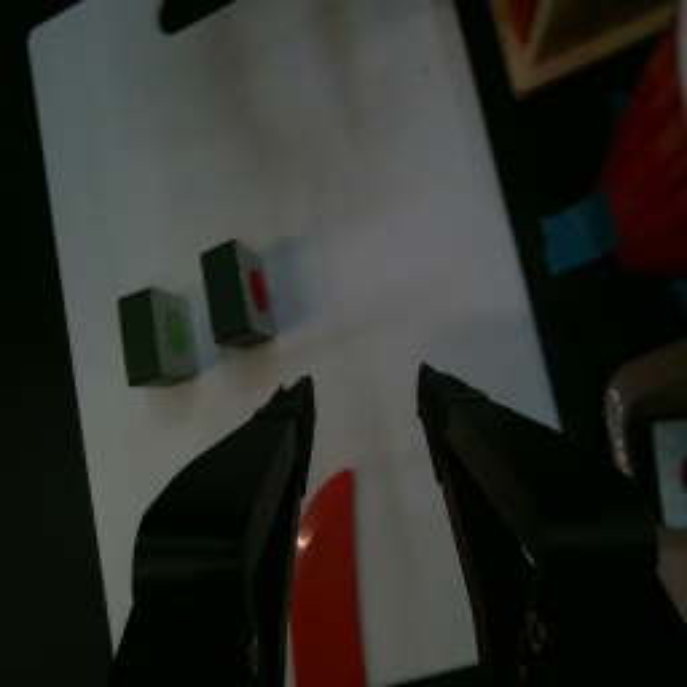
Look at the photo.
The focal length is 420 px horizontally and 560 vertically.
Say whether pixel (108, 173) is located less than 100 mm from the camera that shot this.
=> No
Find a red knife and give the pixel.
=> (328, 578)
